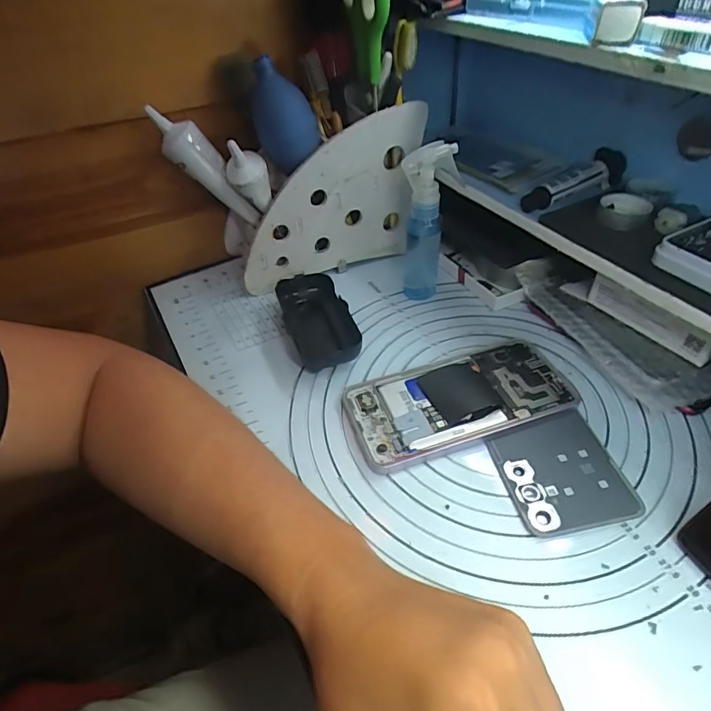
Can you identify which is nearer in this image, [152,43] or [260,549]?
[260,549]

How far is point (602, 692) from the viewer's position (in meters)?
0.23

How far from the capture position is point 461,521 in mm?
292

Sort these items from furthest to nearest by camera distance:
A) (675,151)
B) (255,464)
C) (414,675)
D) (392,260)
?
(392,260) → (675,151) → (255,464) → (414,675)

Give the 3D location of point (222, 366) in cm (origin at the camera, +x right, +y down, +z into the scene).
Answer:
(-10.8, 0.9, 38.8)

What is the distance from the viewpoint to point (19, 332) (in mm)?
288

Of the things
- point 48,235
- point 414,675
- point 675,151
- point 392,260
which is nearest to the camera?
point 414,675

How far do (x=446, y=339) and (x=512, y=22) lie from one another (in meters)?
0.23

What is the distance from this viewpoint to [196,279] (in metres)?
0.47

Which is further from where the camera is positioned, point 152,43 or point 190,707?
point 190,707

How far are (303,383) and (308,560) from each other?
16.9cm

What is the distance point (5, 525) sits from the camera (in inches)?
22.60

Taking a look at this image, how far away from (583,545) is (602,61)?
0.28 metres

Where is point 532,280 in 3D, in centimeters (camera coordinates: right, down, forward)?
(15.6, -6.6, 42.1)

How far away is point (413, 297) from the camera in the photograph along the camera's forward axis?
0.44m

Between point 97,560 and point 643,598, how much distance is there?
0.69 meters

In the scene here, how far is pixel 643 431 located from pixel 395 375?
0.18 meters

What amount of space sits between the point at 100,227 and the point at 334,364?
244 mm

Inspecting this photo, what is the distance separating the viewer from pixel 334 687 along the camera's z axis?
188mm

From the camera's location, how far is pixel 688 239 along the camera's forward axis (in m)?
0.30

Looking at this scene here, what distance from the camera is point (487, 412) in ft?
1.09

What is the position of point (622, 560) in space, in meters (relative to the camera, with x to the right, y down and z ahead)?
(0.150, 0.115, 0.268)

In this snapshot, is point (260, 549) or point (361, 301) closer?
point (260, 549)
